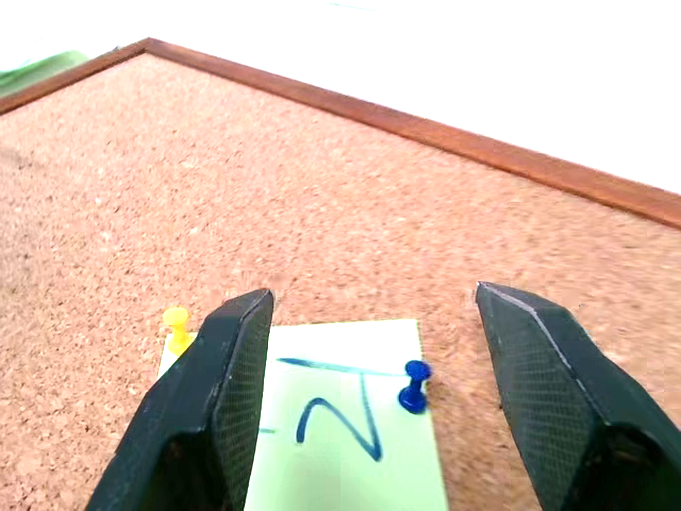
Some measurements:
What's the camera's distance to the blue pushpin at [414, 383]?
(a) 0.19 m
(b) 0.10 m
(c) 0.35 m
(b)
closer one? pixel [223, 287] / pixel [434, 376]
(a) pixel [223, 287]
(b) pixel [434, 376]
(b)
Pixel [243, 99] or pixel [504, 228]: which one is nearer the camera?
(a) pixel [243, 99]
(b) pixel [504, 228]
(b)
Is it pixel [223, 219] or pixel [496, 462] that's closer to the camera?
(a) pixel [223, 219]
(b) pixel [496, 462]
(b)
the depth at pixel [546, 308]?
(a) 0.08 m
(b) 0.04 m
(a)
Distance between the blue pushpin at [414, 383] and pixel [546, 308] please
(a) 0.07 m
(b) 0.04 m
(b)
